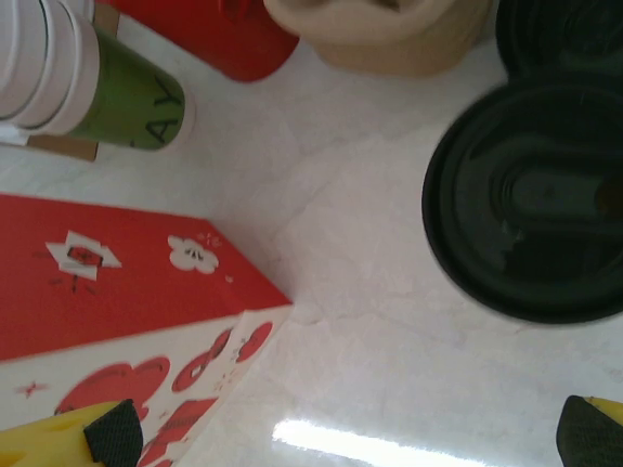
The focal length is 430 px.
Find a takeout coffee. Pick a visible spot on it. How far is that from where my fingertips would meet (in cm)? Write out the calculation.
Where the fingertips would meet: at (348, 422), depth: about 9.3 cm
Takeout coffee: at (563, 199), depth: about 13.5 cm
Ahead = object depth - fingertip depth = 13.5 - 9.3 = 4.2 cm
Right of the fingertips: about 7.0 cm
Down from the fingertips: about -5.5 cm
Total distance = sqrt(ahead^2 + right^2 + down^2) = sqrt(4.2^2 + 7.0^2 + (-5.5)^2) = 9.8 cm
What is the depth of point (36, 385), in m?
0.160
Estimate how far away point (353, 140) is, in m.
0.296
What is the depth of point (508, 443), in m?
0.252
